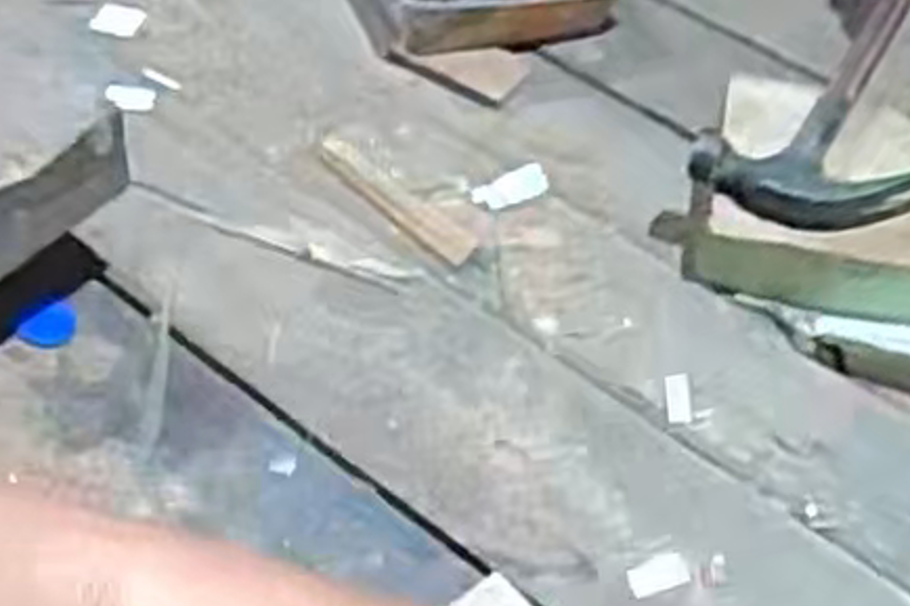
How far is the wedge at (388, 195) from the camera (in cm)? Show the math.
Endpoints: (322, 139), (479, 253)
Actual size ≈ 12.3 cm
Size in pixels = √((479 - 322)² + (253 - 139)²) = 194 px
Focal length ≈ 1460 px
Distance = focal length × actual size / size in pixels = 1460 × 12.3 / 194 = 92.6 cm
